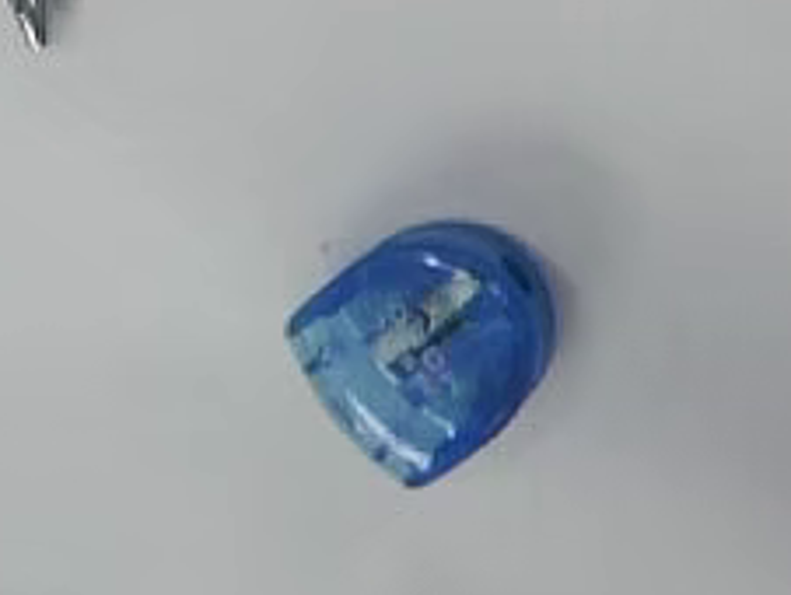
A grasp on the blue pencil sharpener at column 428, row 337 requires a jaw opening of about 1.6 in.
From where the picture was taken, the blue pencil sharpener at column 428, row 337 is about 10.7 in away.
